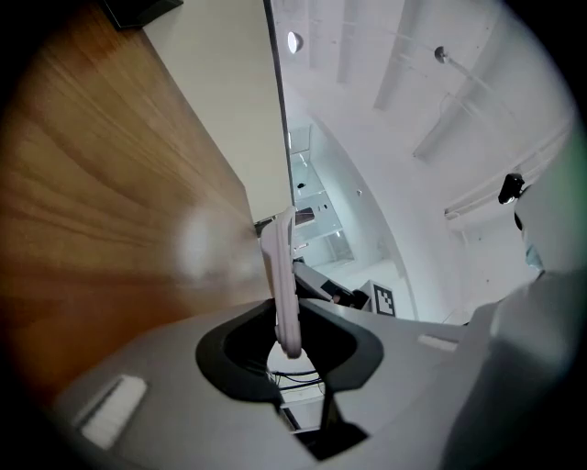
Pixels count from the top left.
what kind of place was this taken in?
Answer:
a white indoor room with a high ceiling
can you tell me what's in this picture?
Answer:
a tilted fisheye view of black gripper fingers around a slim pale object, with a wood-grain surface on the left and a white room with ceiling lights beyond.
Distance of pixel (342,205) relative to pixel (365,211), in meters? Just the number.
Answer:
0.66
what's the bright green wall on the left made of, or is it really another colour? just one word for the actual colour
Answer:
brown
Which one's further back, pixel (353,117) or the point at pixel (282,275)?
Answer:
pixel (353,117)
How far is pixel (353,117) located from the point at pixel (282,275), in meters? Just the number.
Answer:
3.35
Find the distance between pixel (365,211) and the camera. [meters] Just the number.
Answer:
3.26
